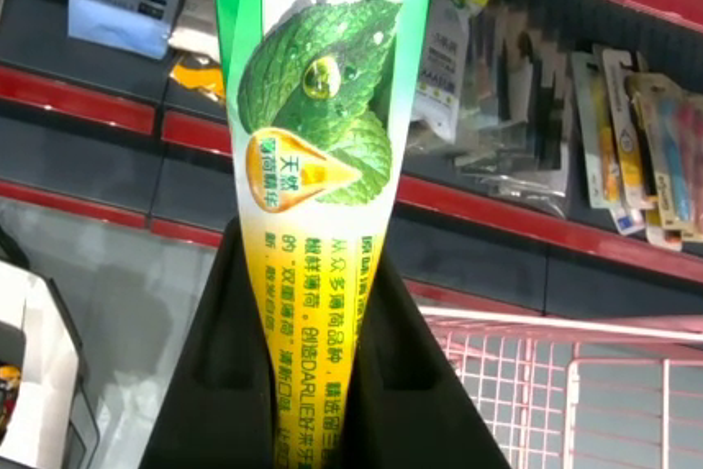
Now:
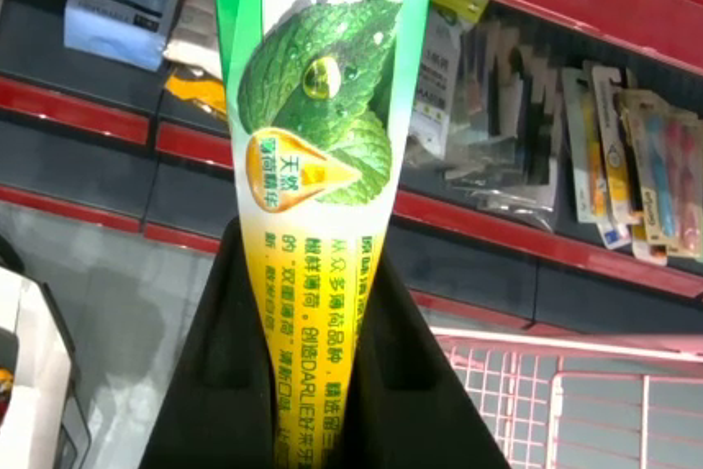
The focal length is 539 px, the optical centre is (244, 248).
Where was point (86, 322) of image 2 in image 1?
[92, 319]
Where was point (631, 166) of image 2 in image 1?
[644, 150]
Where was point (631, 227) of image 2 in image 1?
[645, 212]
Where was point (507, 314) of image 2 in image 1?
[517, 305]
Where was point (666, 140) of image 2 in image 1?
[678, 124]
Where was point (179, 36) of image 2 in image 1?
[184, 24]
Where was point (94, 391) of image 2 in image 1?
[101, 387]
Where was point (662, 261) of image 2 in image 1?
[677, 247]
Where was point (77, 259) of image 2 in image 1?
[83, 256]
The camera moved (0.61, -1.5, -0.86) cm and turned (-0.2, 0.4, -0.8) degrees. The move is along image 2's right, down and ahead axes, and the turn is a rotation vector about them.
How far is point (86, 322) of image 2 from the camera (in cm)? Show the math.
Match in image 1: (92, 319)
Lens distortion: small
Without the rotation = (92, 319) rotated by (0.2, -0.4, 0.8) degrees = (87, 315)
Parallax in y = 315 - 322 = -7 px, too small to triangulate
Depth: about 113.7 cm
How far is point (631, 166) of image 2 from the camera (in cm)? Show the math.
Match in image 1: (644, 150)
Lens distortion: too large to triangulate
Depth: about 76.2 cm
